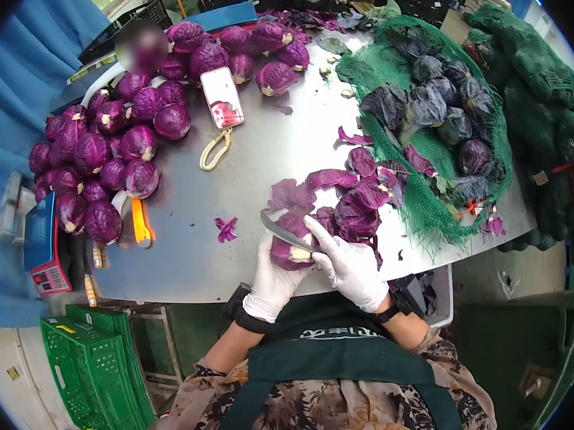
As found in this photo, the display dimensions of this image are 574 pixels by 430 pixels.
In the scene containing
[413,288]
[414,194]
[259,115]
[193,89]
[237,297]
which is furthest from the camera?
[193,89]

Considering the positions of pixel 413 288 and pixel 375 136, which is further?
pixel 375 136

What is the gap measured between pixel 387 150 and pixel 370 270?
280 millimetres

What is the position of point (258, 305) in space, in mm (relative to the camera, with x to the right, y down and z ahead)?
(-42, 133, 302)

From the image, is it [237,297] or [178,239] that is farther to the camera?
[178,239]

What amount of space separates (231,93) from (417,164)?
0.492 m

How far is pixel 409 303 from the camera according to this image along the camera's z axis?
0.272 meters

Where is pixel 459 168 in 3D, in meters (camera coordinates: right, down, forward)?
(0.484, -0.132, 0.467)

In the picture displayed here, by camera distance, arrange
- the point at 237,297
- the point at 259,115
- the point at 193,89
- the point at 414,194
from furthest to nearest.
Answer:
the point at 193,89
the point at 259,115
the point at 414,194
the point at 237,297

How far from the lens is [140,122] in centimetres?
45.6

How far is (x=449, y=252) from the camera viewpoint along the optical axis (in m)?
0.424

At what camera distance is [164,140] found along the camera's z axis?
517 mm

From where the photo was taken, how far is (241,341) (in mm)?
293

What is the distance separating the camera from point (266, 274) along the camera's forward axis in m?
0.308

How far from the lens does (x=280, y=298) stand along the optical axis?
0.314 m

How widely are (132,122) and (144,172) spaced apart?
197 millimetres

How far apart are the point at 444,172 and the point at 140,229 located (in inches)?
29.70

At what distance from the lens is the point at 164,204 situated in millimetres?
474

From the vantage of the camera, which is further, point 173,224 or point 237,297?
point 173,224

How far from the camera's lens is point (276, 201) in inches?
17.84

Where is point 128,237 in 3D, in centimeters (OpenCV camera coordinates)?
(-40.1, 5.7, 45.0)

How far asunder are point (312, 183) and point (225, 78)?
0.334 meters

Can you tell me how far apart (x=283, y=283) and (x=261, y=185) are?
0.727ft
